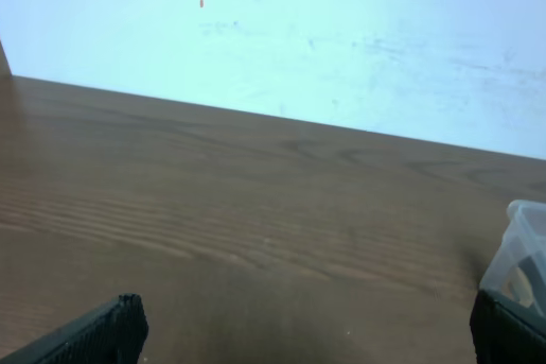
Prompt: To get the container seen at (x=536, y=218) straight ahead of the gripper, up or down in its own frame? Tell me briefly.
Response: It's down in the gripper's frame.

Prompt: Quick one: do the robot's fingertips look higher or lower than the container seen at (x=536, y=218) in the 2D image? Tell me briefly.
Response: The robot's fingertips are lower in the 2D image.

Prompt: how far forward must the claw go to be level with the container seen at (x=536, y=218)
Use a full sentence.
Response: The gripper's remaining advance to be level with the container seen at (x=536, y=218) is 196 millimeters.

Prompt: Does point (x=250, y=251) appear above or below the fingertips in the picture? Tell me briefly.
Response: In the picture, point (x=250, y=251) is above the fingertips.

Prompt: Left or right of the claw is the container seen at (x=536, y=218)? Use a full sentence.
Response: With respect to the fingers, the container seen at (x=536, y=218) is located on the right.

